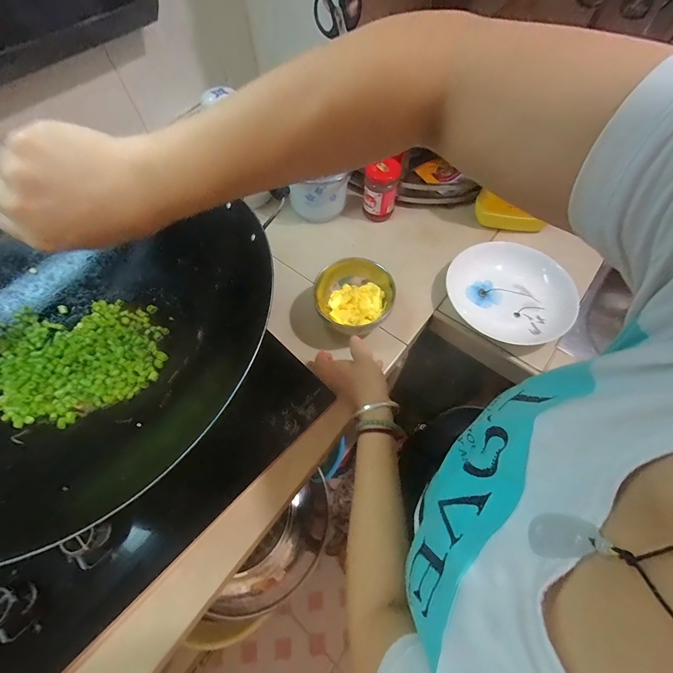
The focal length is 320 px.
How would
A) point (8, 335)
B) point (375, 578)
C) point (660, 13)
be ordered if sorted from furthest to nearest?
1. point (660, 13)
2. point (8, 335)
3. point (375, 578)

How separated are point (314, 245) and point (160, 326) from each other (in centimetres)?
31.9

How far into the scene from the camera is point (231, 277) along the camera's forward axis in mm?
459

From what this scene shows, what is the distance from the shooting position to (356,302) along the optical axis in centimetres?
52.1

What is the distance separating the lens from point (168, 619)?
1.169ft

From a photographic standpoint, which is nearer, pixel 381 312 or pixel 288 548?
pixel 381 312

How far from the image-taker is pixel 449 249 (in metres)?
0.626

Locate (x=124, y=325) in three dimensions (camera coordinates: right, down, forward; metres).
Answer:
(-0.289, -0.014, 0.435)

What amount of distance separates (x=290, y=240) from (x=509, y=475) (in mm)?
531

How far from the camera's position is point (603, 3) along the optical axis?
17.70 inches

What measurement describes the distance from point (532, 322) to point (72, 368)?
66.4 centimetres

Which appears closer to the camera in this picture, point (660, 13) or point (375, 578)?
point (375, 578)

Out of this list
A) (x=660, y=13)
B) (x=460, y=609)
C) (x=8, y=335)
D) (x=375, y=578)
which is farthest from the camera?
(x=660, y=13)

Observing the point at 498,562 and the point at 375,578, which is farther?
the point at 375,578

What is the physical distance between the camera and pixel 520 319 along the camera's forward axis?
1.734 feet

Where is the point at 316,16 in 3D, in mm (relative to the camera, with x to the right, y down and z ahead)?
(-29, -452, 451)

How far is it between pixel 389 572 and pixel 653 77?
38.1cm

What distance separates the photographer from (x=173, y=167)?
0.665 ft

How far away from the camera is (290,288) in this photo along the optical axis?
0.584 metres

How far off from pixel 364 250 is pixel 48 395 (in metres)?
0.526

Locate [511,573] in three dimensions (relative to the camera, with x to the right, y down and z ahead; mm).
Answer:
(94, 128, 172)

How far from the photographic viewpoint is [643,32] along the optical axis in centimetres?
48.7

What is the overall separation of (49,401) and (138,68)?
0.540 meters
